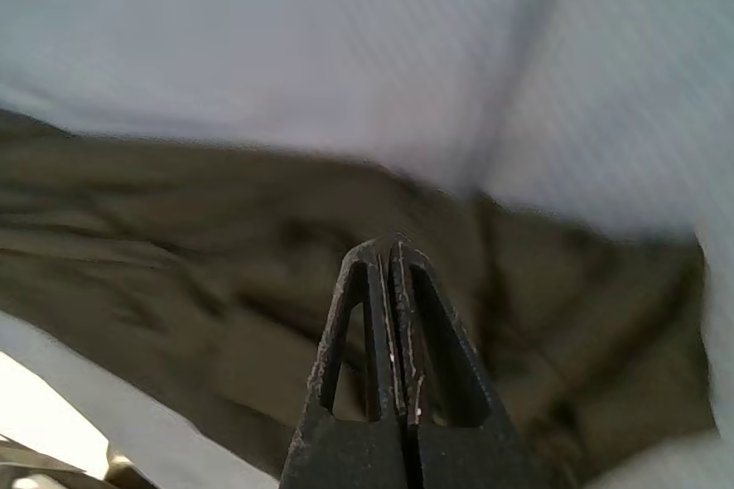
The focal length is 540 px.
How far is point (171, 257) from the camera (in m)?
0.364
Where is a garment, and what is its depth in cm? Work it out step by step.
Location: (157, 247)
Opposite edges: (240, 455), (290, 155)
Span in pixels = sqrt((290 - 240)**2 + (455 - 155)**2) = 304 px
Physical span ~ 20.4 cm
Distance from the camera = focal length * physical span / span in pixels = 540 * 20.4 / 304 = 36.2 cm
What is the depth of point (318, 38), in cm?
32.7
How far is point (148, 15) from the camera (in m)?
0.381
